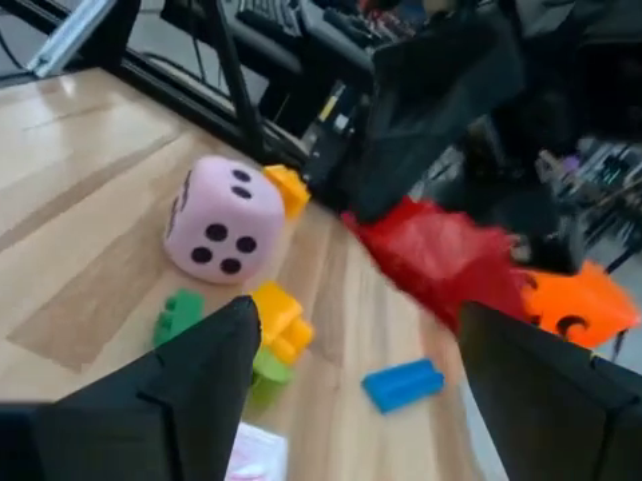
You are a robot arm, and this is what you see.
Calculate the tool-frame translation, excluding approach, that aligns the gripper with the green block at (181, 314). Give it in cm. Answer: Left: 9.9 cm / down: 8.7 cm
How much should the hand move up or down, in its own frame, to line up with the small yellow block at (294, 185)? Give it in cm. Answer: Down: 6.7 cm
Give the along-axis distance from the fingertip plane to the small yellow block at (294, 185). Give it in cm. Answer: Around 42.9 cm
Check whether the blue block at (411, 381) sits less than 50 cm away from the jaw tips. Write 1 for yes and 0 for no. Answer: 1
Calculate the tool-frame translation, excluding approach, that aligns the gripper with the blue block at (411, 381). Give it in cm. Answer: Right: 7.3 cm / down: 20.0 cm
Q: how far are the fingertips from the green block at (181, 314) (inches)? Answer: Around 7.9 in
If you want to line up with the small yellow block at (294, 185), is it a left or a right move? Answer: Left
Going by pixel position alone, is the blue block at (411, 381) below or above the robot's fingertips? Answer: Below
